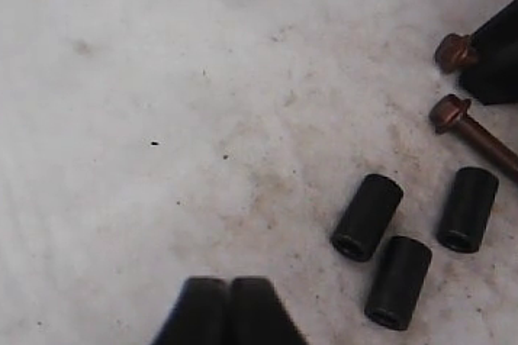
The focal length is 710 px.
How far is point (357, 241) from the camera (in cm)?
28.4
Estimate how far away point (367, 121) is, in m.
0.325
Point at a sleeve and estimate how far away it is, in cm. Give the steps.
Position in the image: (469, 209)
Opposite edges: (454, 250), (480, 168)
Apparent span = √((480 − 454)² + (250 − 168)²) = 86 px
Actual span ≈ 3.7 cm
Distance from the camera = focal length × actual span ÷ apparent span = 710 × 3.7 ÷ 86 = 30.5 cm
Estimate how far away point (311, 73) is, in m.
0.330
